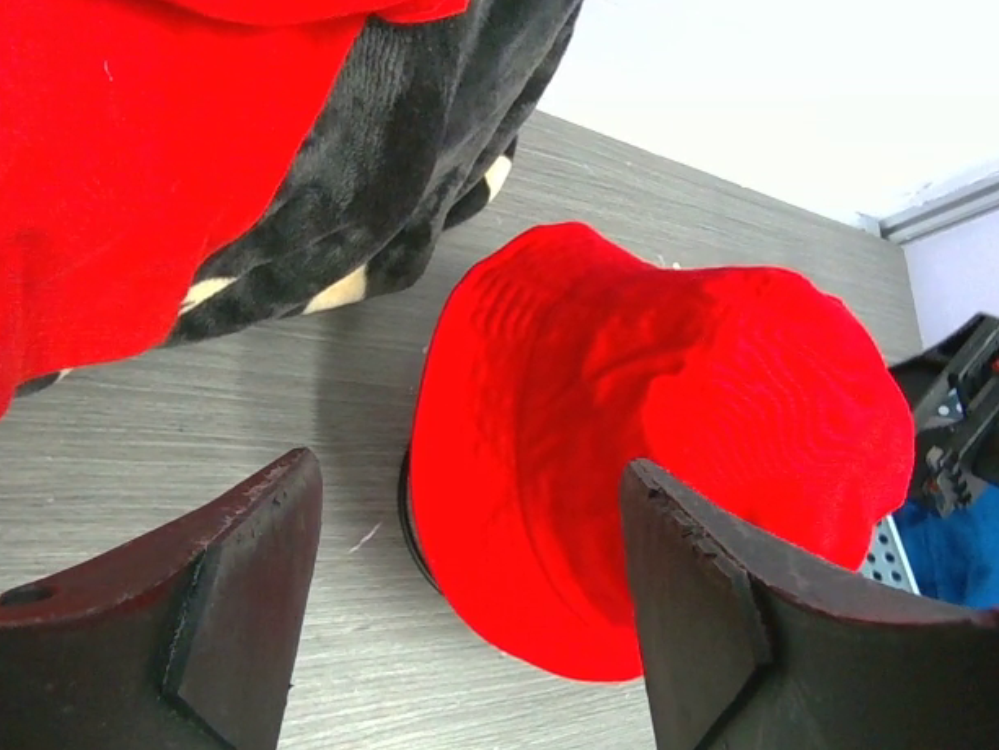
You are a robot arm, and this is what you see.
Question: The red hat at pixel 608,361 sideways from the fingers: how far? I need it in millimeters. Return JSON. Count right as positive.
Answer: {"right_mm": 52}

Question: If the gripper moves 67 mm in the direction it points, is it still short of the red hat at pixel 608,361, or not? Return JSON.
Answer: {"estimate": true}

